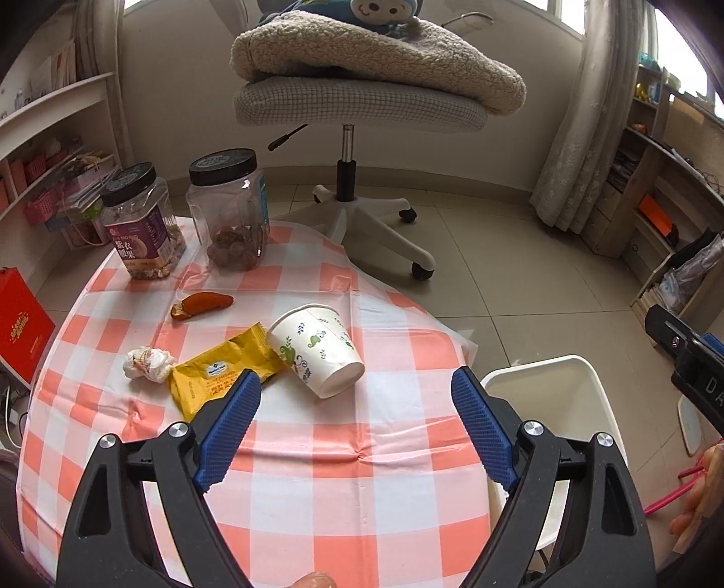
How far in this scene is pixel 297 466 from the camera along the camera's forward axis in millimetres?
217

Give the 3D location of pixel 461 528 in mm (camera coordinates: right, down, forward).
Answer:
(96, 209, 176)

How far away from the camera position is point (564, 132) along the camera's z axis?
794mm

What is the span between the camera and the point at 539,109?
874mm

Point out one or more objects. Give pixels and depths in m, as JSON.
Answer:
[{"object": "yellow snack packet", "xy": [222, 371], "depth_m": 0.266}, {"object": "paper cup", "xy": [319, 351], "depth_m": 0.245}, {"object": "round table", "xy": [362, 498], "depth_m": 0.200}, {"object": "checked orange-and-white cloth", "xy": [290, 457], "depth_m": 0.222}, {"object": "small orange wrapper", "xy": [202, 305], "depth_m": 0.317}, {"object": "crumpled white wad", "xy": [147, 364], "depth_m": 0.236}]

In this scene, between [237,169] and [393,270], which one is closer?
[237,169]

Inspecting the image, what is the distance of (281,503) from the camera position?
0.191 meters

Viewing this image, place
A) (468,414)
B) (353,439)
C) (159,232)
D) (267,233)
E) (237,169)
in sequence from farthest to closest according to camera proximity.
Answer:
1. (267,233)
2. (159,232)
3. (237,169)
4. (353,439)
5. (468,414)

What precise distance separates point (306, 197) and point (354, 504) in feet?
3.586

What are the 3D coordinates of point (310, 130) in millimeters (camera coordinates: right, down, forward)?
(-191, -711, 1003)

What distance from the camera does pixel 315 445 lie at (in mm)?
231

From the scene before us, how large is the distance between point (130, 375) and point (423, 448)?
1.072ft

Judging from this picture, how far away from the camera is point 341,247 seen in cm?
49.6

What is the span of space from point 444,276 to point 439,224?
1.002 ft

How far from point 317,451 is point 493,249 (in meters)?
0.948

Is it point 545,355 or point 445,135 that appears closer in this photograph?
point 545,355

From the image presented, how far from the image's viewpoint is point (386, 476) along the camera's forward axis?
8.45 inches

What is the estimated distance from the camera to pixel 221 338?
30.3cm
